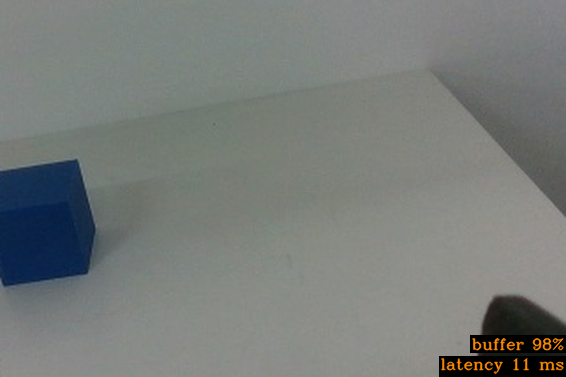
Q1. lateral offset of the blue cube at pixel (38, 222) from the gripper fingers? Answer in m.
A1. For the blue cube at pixel (38, 222): 0.093 metres to the left.

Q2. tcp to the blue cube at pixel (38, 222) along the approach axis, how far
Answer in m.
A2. 0.302 metres along the approach axis.

